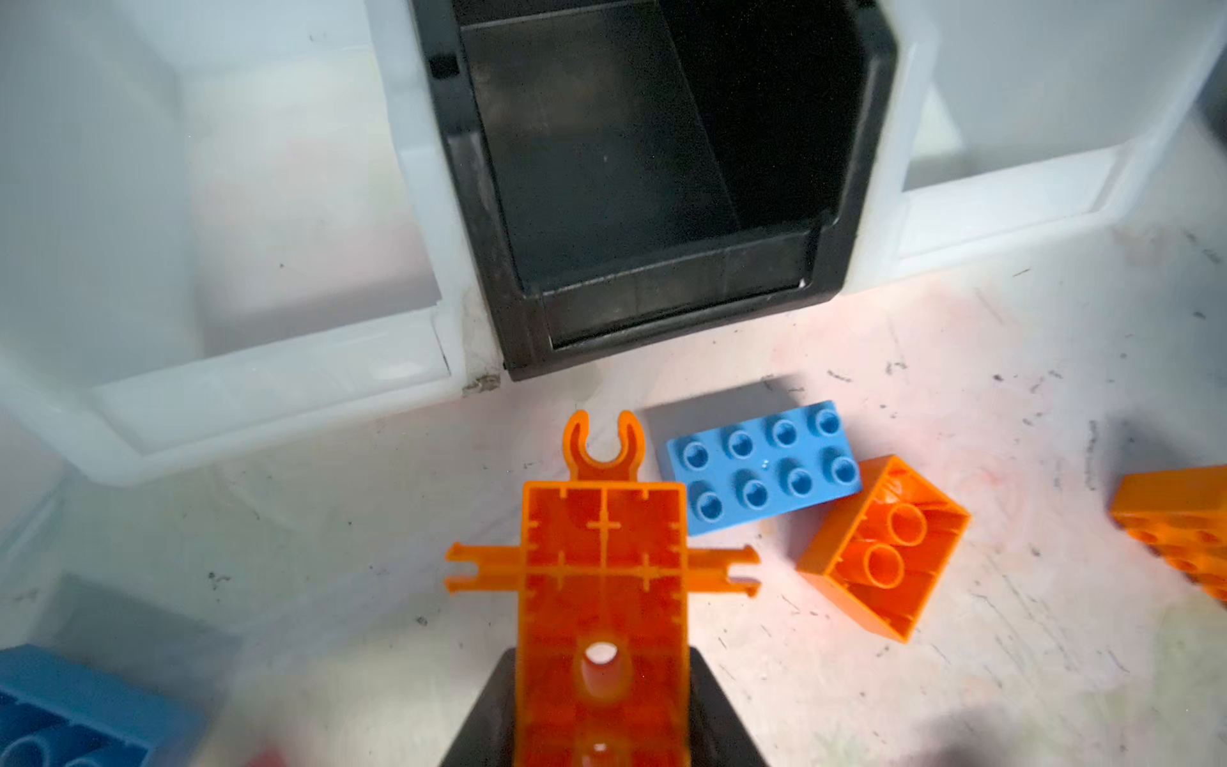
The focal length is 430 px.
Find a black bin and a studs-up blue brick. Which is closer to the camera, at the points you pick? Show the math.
Black bin: pixel (662, 134), depth ≈ 19.1 cm
Studs-up blue brick: pixel (764, 467), depth ≈ 14.7 cm
Compare the depths: 14.7 < 19.1
Answer: studs-up blue brick
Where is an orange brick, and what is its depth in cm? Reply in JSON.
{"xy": [884, 544], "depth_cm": 14.2}
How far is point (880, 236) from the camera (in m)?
0.14
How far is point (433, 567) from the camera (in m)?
0.15
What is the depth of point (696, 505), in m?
0.14
